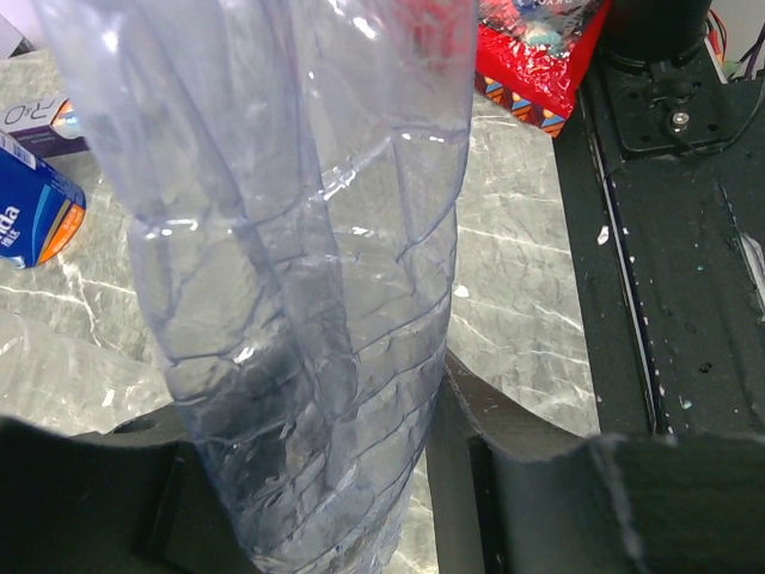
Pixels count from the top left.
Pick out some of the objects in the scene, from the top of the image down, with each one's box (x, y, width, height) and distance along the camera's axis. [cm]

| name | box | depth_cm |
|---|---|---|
| clear plastic packaging | [37, 0, 440, 573] | 6.4 |
| red snack bag | [477, 0, 134, 135] | 34.1 |
| purple and white box | [0, 93, 87, 65] | 47.7 |
| clear plastic packaging | [0, 311, 171, 124] | 37.4 |

